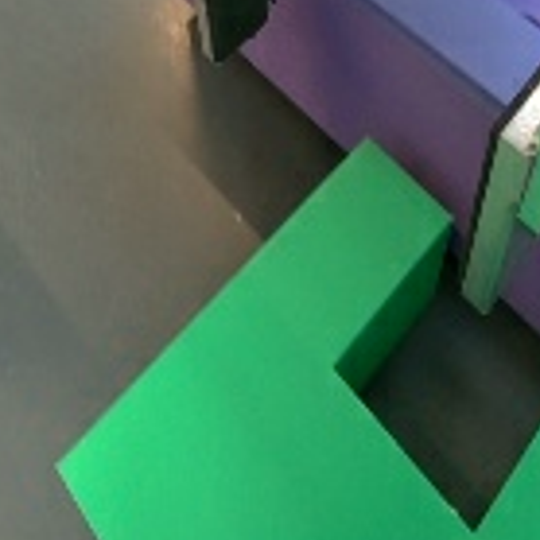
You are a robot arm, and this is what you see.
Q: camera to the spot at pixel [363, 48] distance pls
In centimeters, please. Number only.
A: 16.5
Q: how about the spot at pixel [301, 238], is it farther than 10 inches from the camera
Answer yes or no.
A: No.
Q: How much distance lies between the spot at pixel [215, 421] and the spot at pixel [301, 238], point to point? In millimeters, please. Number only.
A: 41
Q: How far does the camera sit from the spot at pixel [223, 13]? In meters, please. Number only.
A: 0.157
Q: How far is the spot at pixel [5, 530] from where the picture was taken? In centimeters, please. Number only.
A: 15.8
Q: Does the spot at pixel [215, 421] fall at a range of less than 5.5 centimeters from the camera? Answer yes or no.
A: No.
